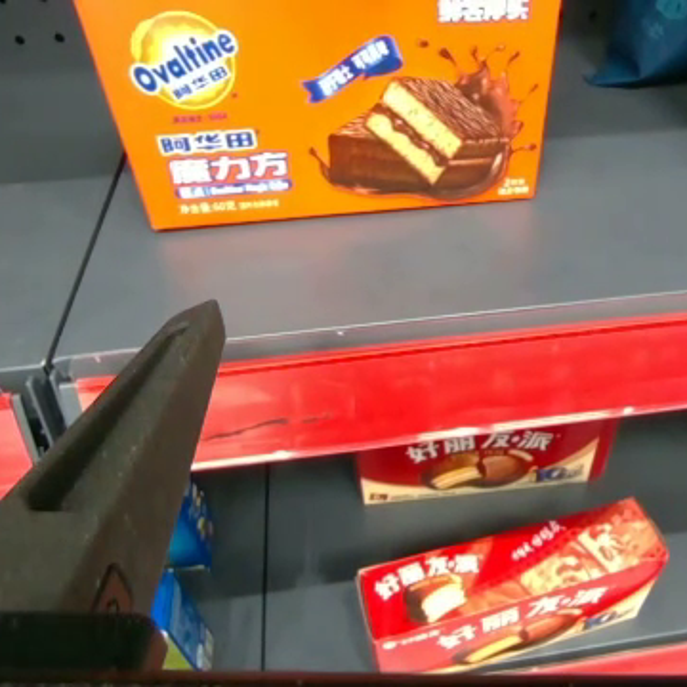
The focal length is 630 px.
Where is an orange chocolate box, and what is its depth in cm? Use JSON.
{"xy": [474, 602], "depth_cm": 47.4}
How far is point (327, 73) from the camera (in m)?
0.25
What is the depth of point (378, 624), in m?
0.46
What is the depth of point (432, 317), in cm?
24.3
